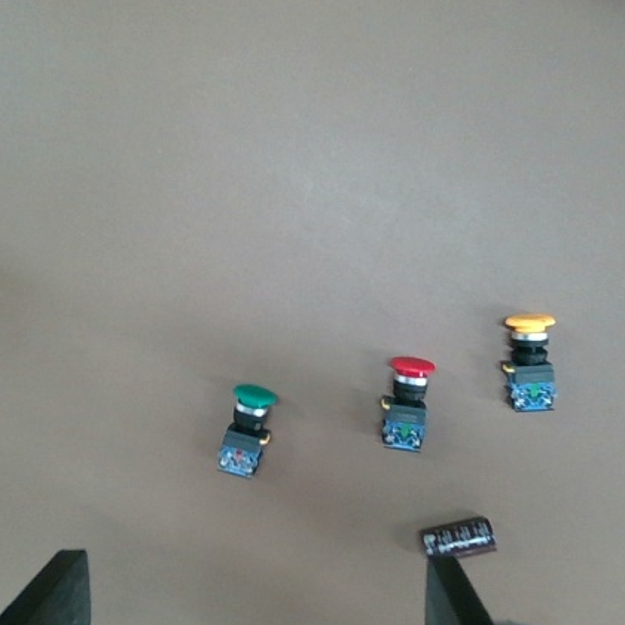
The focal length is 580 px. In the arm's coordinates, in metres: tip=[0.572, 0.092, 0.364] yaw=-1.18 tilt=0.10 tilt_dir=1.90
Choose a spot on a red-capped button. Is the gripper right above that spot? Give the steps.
Red-capped button: at (408, 365)
Spot straight below the gripper: (325, 380)
Error right in the picture: about 0.072 m
Error up in the picture: about 0.018 m
Picture right, in the arm's axes = (cos(yaw), sin(yaw)) = (cos(-1.18), sin(-1.18)) = (0.381, -0.925)
Picture up, in the arm's axes = (-sin(yaw), cos(yaw)) = (0.925, 0.381)
Move = error right * picture right + error up * picture up = 0.072 * (0.381, -0.925) + 0.018 * (0.925, 0.381) = (0.044, -0.060) m
Goal = tip + move = (0.572, 0.092) + (0.044, -0.060) = (0.616, 0.032) m
Length of the move = sqrt(0.044^2 + (-0.060)^2) = 0.074 m
Lined up (within 0.02 m)? 0.074 >= 0.02, so no
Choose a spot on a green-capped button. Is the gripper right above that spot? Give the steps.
Green-capped button: at (256, 398)
Spot straight below the gripper: (325, 380)
Error right in the picture: about -0.060 m
Error up in the picture: about -0.011 m
Picture right, in the arm's axes = (cos(yaw), sin(yaw)) = (cos(-1.18), sin(-1.18)) = (0.381, -0.925)
Picture up, in the arm's axes = (-sin(yaw), cos(yaw)) = (0.925, 0.381)
Move = error right * picture right + error up * picture up = -0.060 * (0.381, -0.925) + (-0.011) * (0.925, 0.381) = (-0.033, 0.051) m
Goal = tip + move = (0.572, 0.092) + (-0.033, 0.051) = (0.539, 0.143) m
Length of the move = sqrt((-0.033)^2 + 0.051^2) = 0.061 m
Lined up (within 0.02 m)? 0.061 >= 0.02, so no
